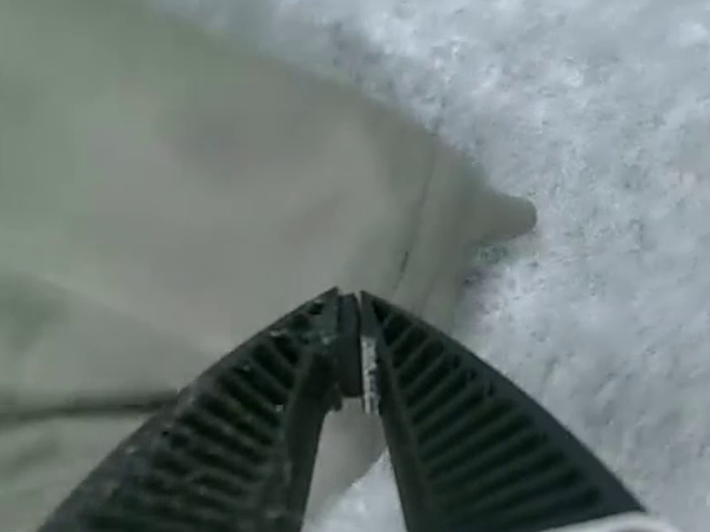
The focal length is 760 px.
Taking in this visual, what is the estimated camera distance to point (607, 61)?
0.151 meters

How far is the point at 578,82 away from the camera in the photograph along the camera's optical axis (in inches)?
6.05

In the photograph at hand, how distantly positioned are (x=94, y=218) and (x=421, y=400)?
3.38 inches

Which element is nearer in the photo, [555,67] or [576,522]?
[576,522]

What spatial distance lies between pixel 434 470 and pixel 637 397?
113mm

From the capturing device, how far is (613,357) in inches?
7.27

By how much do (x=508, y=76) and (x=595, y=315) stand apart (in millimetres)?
63

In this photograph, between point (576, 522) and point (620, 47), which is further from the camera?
point (620, 47)

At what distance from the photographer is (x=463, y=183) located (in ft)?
0.522

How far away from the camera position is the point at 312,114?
148mm

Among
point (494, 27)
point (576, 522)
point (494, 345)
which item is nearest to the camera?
point (576, 522)

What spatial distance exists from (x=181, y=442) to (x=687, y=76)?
0.401ft

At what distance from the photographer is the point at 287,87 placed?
14.8 cm

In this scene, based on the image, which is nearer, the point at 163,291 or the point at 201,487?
the point at 201,487

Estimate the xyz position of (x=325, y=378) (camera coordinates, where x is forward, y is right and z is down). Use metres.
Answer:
(0.120, -0.004, 0.017)

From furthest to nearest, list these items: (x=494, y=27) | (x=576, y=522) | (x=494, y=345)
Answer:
(x=494, y=345) → (x=494, y=27) → (x=576, y=522)

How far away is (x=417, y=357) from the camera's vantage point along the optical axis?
0.114 m

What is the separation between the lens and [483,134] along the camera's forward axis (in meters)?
0.159

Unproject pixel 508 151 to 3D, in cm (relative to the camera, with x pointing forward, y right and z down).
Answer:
(16.1, 3.3, -2.5)

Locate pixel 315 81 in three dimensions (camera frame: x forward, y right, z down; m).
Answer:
(0.149, -0.008, -0.037)

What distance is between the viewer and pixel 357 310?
0.128 m

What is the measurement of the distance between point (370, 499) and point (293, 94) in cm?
11.1
